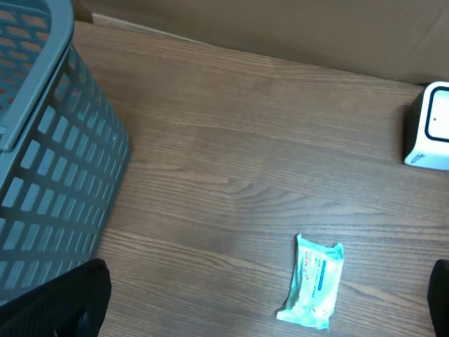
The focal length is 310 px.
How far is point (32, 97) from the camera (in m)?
0.241
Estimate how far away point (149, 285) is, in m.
0.464
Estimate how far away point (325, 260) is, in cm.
44.8
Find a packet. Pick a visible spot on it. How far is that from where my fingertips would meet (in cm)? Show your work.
Where the fingertips would meet: at (261, 277), depth ≈ 9.5 cm
Packet: at (307, 312), depth ≈ 42.9 cm
Ahead = object depth − fingertip depth = 42.9 − 9.5 = 33.4 cm
Right of the fingertips ≈ 6.1 cm
Down from the fingertips ≈ 16.8 cm
Distance = √(ahead² + right² + down²) = √(33.4² + 6.1² + 16.8²) = 37.9 cm
